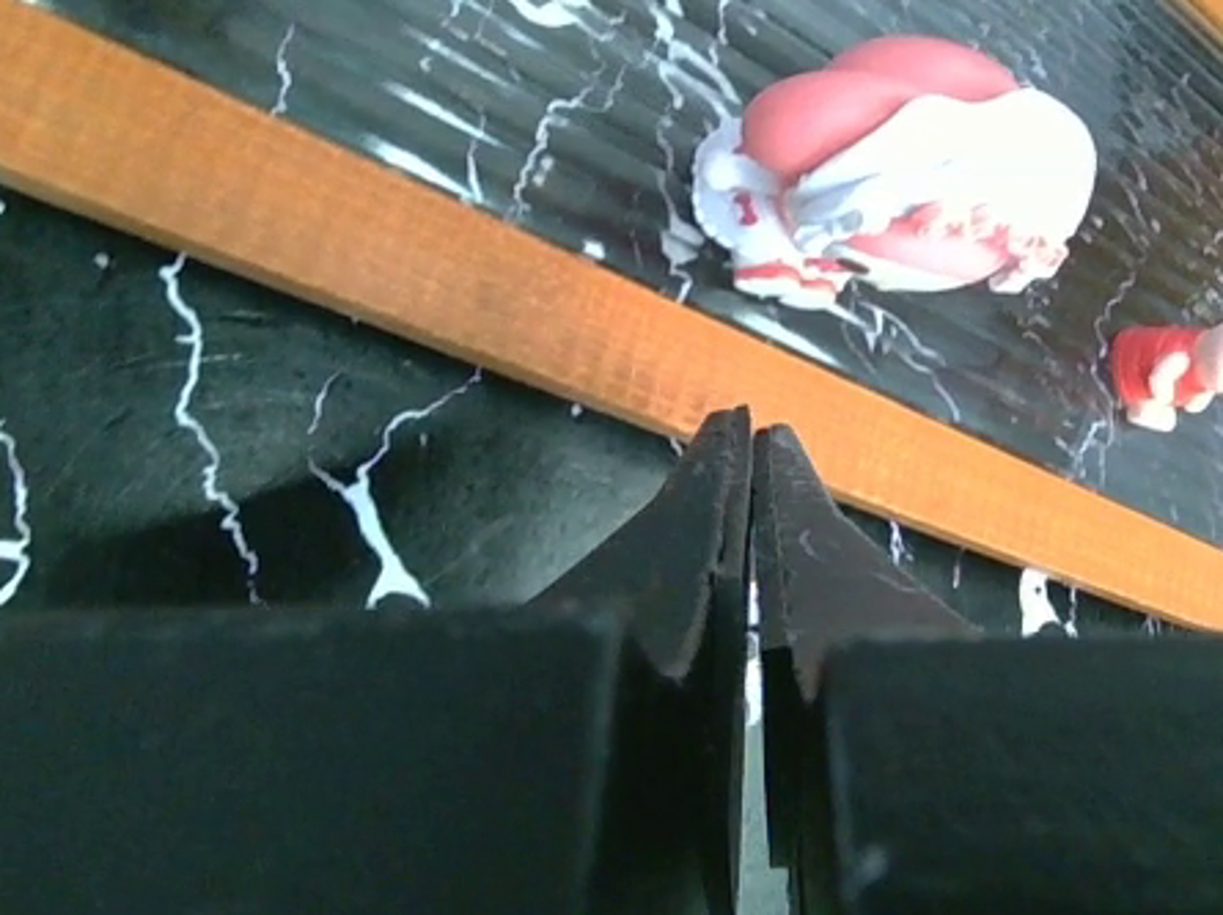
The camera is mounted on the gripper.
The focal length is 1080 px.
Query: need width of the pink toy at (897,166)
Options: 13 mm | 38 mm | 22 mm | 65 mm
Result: 38 mm
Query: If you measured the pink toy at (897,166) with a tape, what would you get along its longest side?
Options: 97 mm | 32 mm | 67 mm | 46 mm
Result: 67 mm
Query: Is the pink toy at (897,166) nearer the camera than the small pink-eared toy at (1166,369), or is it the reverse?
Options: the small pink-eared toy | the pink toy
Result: the pink toy
